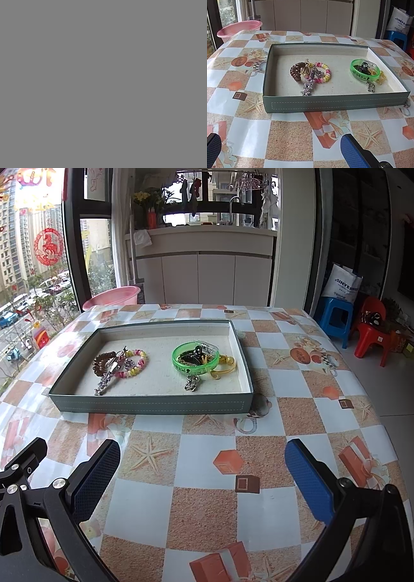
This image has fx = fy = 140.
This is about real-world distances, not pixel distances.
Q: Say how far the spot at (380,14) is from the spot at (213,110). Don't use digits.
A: one hundred sixty-eight centimetres
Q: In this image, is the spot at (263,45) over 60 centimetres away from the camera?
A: nope
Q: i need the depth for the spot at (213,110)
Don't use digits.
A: twenty centimetres
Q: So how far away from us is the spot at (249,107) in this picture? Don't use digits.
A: twenty-three centimetres
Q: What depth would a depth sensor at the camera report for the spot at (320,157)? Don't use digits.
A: seventeen centimetres
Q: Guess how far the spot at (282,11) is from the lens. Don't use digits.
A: one hundred forty-one centimetres
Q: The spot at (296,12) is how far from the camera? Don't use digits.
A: one hundred forty-two centimetres
